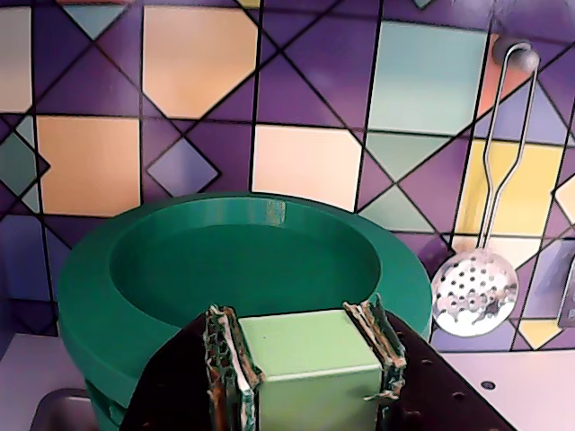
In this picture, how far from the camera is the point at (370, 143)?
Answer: Around 0.303 m
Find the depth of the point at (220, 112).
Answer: Around 0.291 m
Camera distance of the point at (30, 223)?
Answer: Around 0.306 m
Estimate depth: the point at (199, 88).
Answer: Around 0.286 m
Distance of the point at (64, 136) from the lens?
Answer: Around 0.290 m
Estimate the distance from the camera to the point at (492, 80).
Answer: Around 0.298 m
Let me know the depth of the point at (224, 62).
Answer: Around 0.282 m
